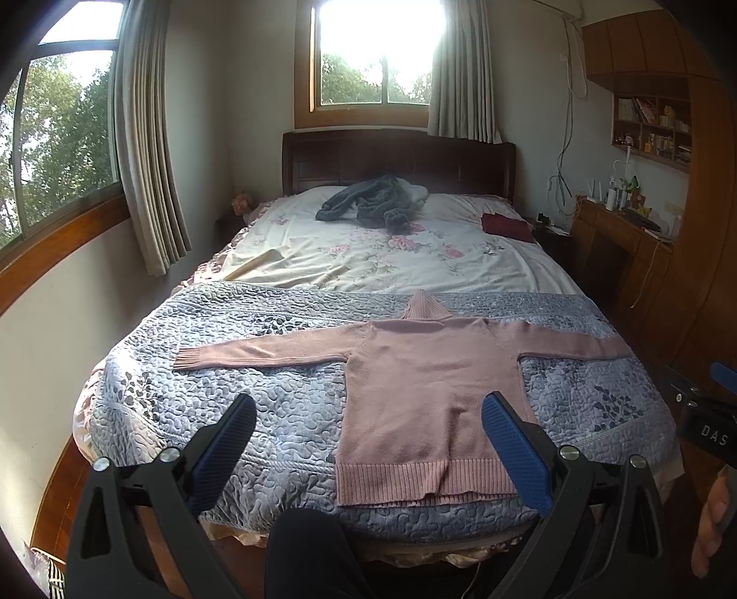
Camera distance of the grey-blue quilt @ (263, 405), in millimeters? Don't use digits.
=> five hundred seventy-seven millimetres
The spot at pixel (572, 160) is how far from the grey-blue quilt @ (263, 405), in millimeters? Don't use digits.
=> two thousand eight hundred twenty-two millimetres
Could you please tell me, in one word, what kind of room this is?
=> Bedroom
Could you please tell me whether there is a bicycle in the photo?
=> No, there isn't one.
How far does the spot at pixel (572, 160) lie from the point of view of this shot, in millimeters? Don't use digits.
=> one thousand seven hundred forty-two millimetres
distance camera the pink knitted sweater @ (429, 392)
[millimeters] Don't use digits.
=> six hundred twenty-three millimetres
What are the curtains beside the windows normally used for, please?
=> Blocking light and giving privacy
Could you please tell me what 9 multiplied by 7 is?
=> 9 multiplied by 7 is 63.
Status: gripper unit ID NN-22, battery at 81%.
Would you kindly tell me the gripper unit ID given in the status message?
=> The gripper unit ID is NN-22.
